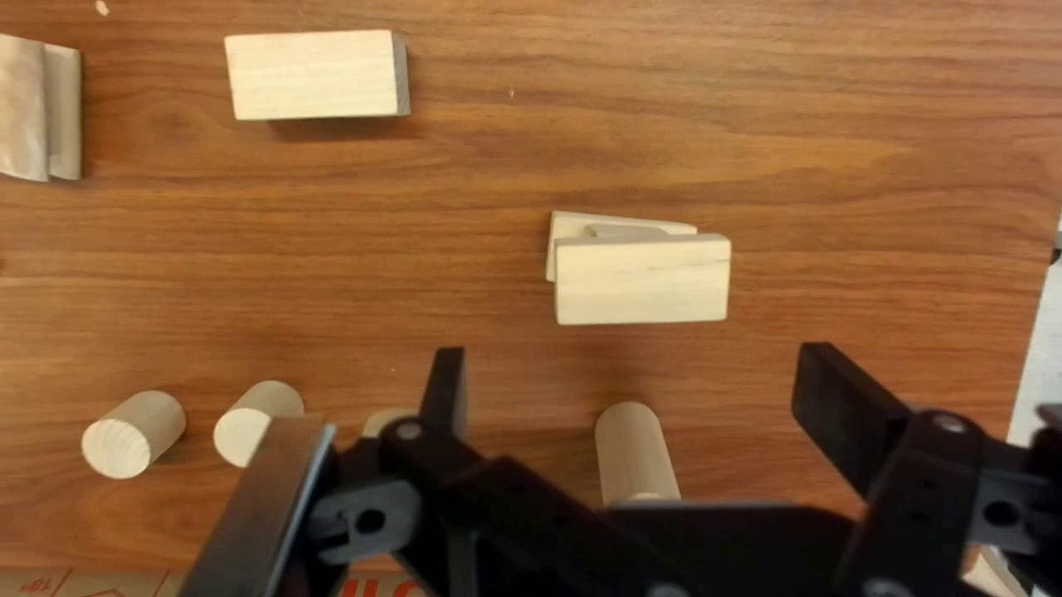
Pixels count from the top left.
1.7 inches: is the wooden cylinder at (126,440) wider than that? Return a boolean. False
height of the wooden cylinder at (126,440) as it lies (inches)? Around 1.2 inches
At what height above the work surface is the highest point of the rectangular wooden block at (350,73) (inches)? Around 1.0 inches
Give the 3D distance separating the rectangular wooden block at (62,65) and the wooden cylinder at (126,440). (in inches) Around 6.1 inches
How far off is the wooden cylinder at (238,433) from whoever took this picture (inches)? Around 10.1 inches
